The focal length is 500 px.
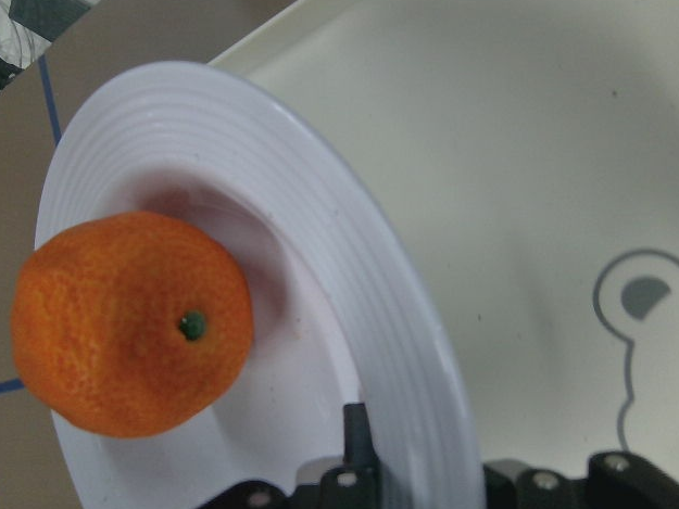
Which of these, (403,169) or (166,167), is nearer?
(166,167)

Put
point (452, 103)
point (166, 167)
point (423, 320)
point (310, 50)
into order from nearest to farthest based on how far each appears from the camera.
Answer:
point (423, 320), point (166, 167), point (452, 103), point (310, 50)

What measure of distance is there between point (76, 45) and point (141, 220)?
0.318m

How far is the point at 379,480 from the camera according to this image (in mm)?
116

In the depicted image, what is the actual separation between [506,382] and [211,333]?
0.446ft

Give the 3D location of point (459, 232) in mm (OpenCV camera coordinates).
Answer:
(54, -10, 226)

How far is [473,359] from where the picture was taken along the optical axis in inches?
8.88

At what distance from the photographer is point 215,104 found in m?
0.133

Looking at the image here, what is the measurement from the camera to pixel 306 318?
0.163 m

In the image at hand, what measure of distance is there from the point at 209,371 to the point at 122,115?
0.269ft

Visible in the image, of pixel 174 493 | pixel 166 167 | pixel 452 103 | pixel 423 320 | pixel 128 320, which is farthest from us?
pixel 452 103

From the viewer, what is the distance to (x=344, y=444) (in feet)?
0.395

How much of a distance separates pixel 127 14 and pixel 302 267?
0.962 ft

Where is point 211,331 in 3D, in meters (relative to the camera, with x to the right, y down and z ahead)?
(-0.037, 0.023, 0.147)

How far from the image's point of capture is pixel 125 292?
13.4cm

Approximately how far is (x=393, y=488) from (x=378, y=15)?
21.0 centimetres

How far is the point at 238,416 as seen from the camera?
7.33 inches

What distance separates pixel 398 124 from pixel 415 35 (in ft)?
0.134

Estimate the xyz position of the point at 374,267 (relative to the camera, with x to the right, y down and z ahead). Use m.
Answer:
(0.008, 0.003, 0.111)

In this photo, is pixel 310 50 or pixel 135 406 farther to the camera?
pixel 310 50

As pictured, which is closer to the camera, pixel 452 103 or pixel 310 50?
pixel 452 103

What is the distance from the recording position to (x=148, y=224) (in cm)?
14.7

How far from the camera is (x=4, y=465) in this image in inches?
17.88
